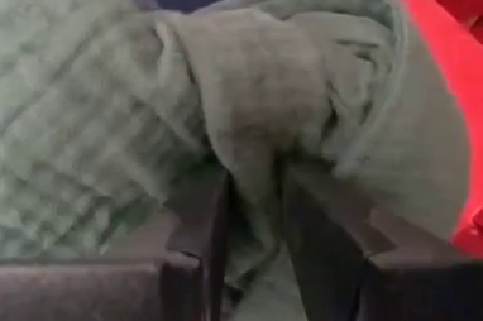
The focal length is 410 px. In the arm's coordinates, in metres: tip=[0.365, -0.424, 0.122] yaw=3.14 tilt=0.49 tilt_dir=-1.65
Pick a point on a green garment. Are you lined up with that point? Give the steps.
Green garment: at (20, 102)
Where the gripper would land: (248, 181)
Error right in the picture ≈ -0.052 m
Error up in the picture ≈ 0.018 m
Picture right, in the arm's axes = (cos(yaw), sin(yaw)) = (cos(3.14), sin(3.14)) = (-1.000, 0.002)
Picture up, in the arm's axes = (-sin(yaw), cos(yaw)) = (-0.002, -1.000)
Move = error right * picture right + error up * picture up = -0.052 * (-1.000, 0.002) + 0.018 * (-0.002, -1.000) = (0.052, -0.018) m
Goal = tip + move = (0.365, -0.424) + (0.052, -0.018) = (0.417, -0.442) m
Length of the move = sqrt(0.052^2 + (-0.018)^2) = 0.055 m
Lined up (within 0.02 m)? 0.055 >= 0.02, so no
